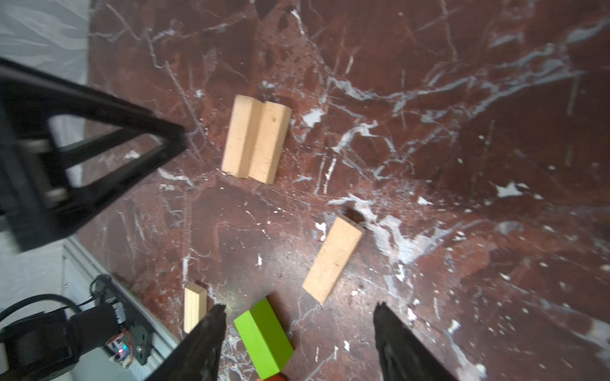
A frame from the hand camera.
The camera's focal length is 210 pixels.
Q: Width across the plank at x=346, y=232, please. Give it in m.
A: 0.025
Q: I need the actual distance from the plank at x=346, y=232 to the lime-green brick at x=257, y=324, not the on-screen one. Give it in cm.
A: 13.1
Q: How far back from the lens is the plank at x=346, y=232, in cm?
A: 18.4
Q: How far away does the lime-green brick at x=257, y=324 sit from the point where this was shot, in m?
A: 0.220
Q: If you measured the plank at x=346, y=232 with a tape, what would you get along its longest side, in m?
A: 0.077
